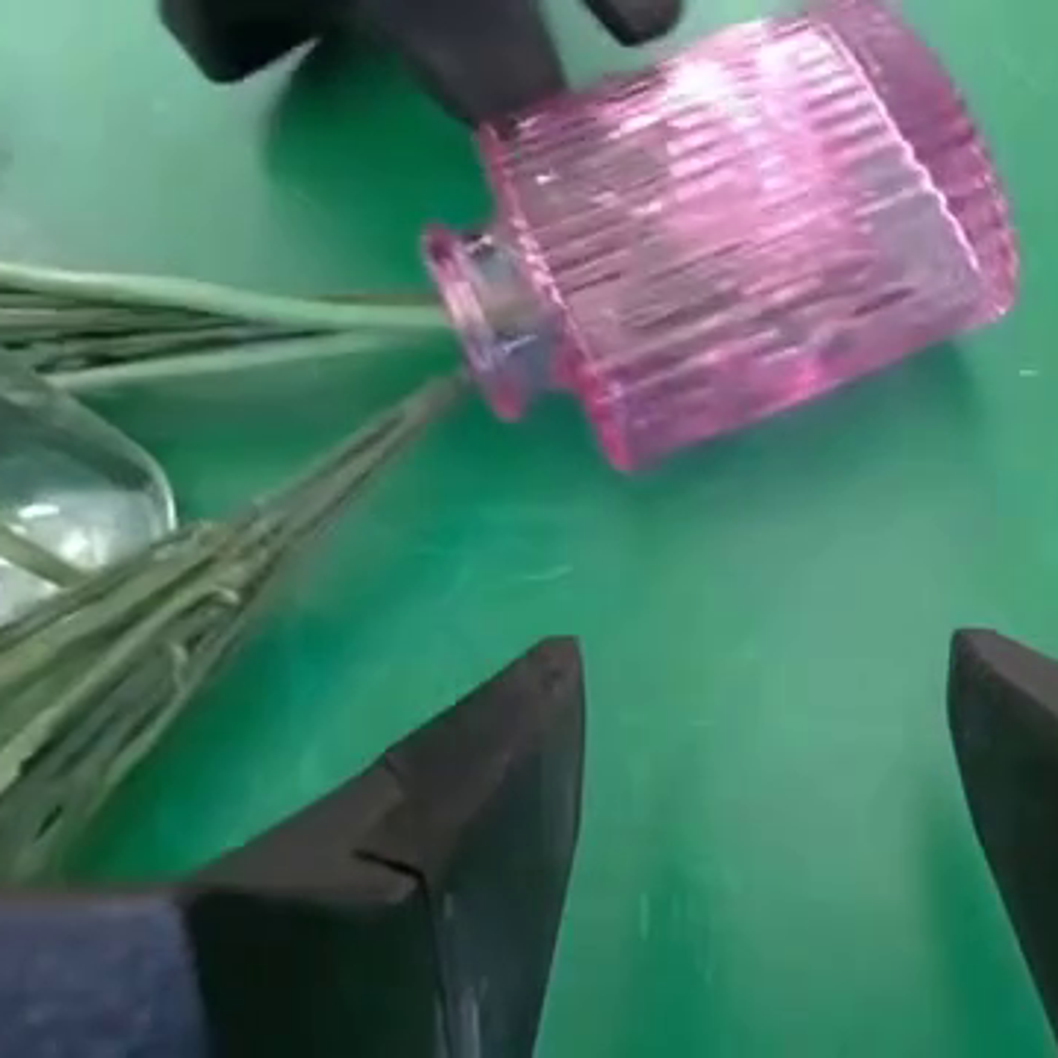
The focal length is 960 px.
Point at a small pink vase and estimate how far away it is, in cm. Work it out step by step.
Position in the image: (747, 236)
Edges: (461, 339), (973, 131)
Apparent span = √((973 - 461)² + (339 - 131)²) = 553 px
Real span ≈ 8.3 cm
Distance from the camera = focal length · real span / apparent span = 960 · 8.3 / 553 = 14.4 cm
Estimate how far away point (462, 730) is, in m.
0.079
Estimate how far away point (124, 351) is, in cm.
18.4
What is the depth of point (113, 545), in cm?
17.1
